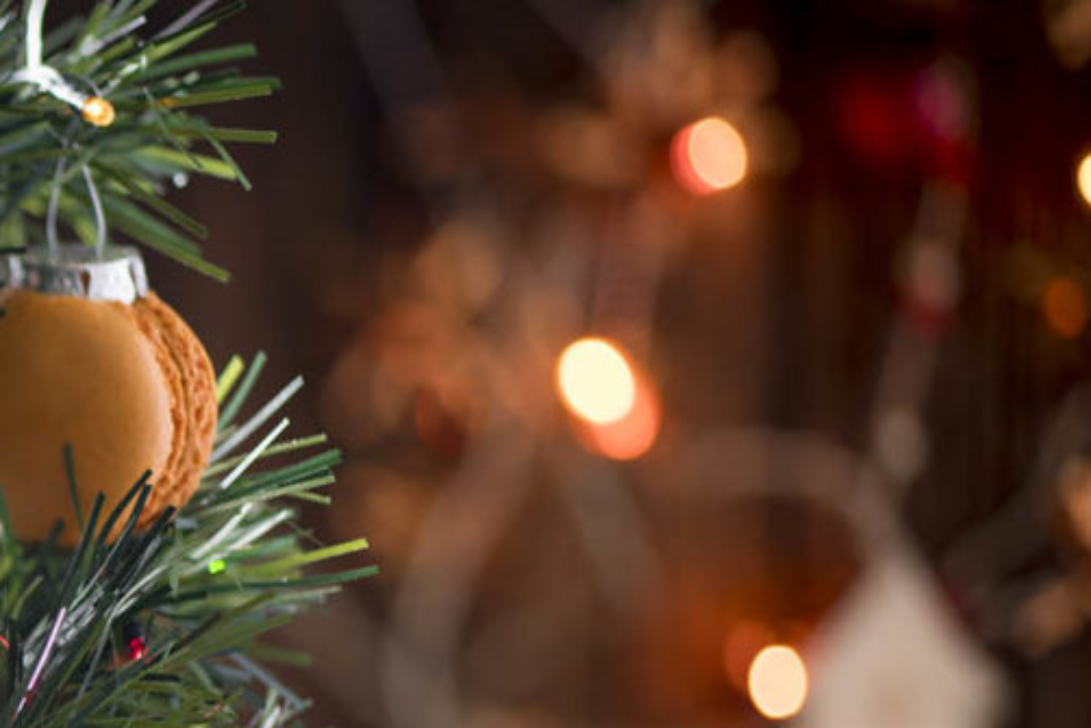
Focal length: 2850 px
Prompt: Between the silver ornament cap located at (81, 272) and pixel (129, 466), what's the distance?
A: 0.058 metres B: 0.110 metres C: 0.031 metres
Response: C

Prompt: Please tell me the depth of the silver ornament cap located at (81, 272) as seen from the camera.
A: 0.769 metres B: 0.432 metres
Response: B

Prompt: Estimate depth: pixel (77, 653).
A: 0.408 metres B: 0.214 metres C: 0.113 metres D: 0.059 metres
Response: A

